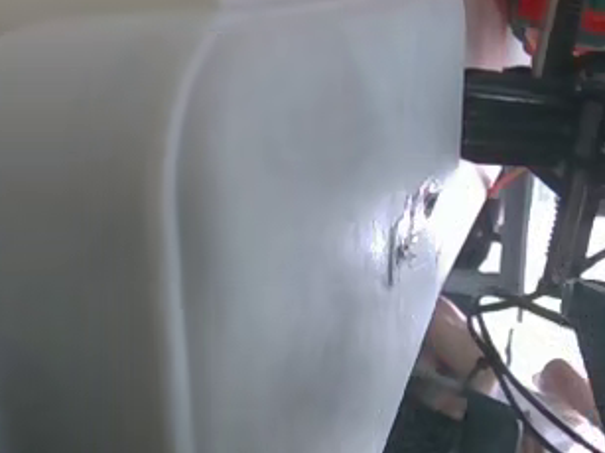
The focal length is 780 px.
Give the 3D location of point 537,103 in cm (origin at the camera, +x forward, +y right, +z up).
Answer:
(29.0, 8.2, 4.4)

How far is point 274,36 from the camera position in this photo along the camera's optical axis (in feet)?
0.241

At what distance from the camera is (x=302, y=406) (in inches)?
3.51

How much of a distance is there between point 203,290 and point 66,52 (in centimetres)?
2.3

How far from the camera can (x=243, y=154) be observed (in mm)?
66

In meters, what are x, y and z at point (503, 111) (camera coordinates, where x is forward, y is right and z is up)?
(0.291, 0.071, 0.041)

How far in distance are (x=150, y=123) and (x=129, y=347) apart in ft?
0.058

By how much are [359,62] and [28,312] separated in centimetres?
6.1

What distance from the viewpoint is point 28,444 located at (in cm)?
6.6

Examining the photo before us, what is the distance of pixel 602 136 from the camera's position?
0.279 meters

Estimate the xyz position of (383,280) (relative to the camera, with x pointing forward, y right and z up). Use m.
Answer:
(0.134, 0.013, -0.009)

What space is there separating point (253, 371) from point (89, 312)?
18mm

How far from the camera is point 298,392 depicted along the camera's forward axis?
88 millimetres

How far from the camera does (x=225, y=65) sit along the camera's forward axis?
6.4cm

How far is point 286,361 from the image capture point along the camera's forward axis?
0.082m

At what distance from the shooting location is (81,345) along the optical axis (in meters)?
0.061

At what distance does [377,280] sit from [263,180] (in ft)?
0.196
